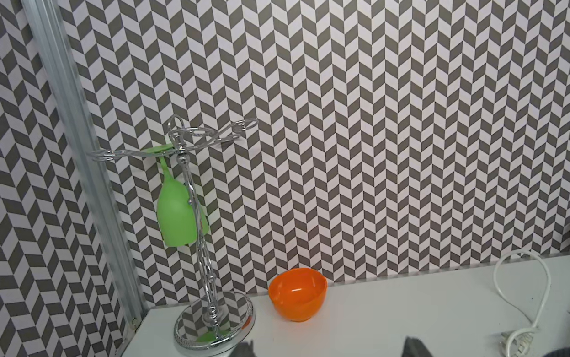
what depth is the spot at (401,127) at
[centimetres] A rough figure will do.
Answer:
59 centimetres.
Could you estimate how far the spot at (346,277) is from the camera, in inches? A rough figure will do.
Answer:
27 inches.
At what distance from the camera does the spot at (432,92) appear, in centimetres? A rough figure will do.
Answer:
57 centimetres.
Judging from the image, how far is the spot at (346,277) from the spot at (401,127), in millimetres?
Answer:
331 millimetres.
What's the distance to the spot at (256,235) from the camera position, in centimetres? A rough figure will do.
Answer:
66 centimetres.
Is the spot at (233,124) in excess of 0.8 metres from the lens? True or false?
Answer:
False.
